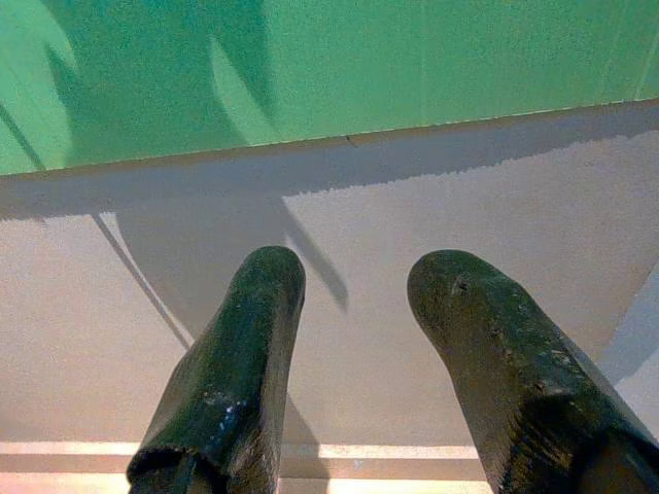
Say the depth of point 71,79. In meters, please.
0.232 meters
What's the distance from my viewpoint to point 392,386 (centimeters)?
47.9 centimeters
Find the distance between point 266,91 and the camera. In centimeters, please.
23.0 centimeters
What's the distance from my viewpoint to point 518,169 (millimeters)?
266 millimeters
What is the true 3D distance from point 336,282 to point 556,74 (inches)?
8.5 inches
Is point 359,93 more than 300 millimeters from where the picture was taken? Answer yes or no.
no
